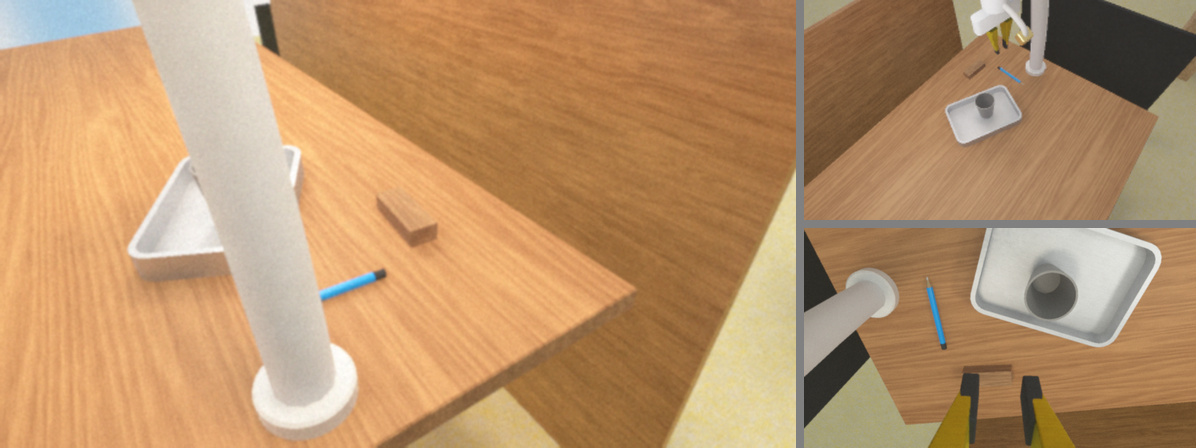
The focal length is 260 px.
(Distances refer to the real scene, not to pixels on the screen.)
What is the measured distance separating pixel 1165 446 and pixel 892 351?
75.5 cm

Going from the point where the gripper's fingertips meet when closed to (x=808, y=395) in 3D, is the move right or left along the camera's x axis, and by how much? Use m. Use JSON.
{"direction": "left", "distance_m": 0.568}

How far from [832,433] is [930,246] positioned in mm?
2077

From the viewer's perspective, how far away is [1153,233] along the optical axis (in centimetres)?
39.3

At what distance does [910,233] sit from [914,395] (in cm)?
35.7

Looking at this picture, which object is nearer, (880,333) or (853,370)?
(880,333)

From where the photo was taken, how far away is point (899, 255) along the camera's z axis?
0.44 metres

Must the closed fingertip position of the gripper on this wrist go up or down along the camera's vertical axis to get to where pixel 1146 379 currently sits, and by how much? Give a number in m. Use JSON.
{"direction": "down", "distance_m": 0.060}

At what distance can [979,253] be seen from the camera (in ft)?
1.41

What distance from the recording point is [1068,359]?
0.52m

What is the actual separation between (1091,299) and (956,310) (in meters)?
0.24

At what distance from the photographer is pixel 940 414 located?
62.4 cm

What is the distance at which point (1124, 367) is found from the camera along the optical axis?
0.52 metres

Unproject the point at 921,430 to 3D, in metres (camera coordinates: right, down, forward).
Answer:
(-0.558, 0.663, 1.837)

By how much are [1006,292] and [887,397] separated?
1.53m

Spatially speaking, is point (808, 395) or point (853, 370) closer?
point (808, 395)

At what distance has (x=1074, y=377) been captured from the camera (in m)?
0.54

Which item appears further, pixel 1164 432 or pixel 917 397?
pixel 1164 432

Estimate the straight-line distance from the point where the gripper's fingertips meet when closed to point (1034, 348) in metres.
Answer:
0.39

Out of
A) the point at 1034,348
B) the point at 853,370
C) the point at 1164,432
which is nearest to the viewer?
the point at 1034,348

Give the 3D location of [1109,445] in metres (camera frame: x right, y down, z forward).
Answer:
(0.318, 0.311, 0.744)

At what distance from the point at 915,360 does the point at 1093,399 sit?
395 mm

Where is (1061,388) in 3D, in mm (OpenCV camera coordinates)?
(133, 109, 555)

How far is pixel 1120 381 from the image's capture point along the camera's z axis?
1.752ft

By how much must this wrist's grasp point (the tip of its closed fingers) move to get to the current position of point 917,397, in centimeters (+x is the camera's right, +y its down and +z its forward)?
(-19.3, 11.5, 47.1)

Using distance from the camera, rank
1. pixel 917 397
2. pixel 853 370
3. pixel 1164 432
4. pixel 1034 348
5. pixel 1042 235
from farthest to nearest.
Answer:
pixel 853 370
pixel 1164 432
pixel 917 397
pixel 1034 348
pixel 1042 235

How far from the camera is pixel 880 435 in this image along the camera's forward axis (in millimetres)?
1899
